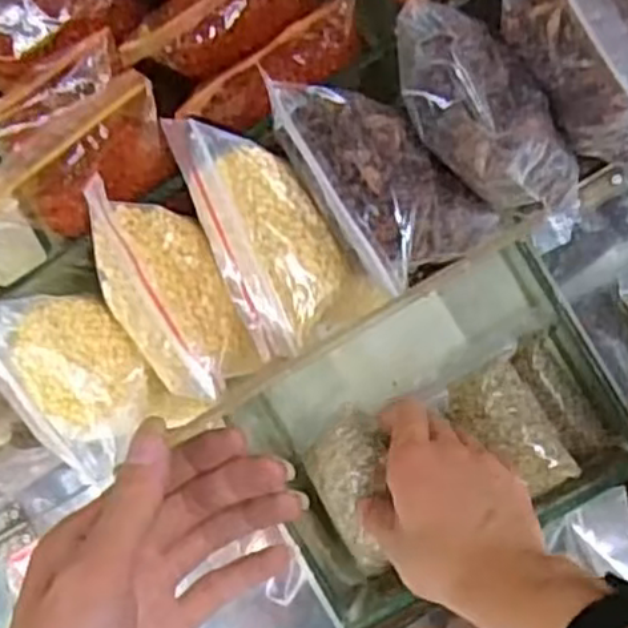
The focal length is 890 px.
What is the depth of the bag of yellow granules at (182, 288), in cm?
41.0
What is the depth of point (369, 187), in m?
0.390
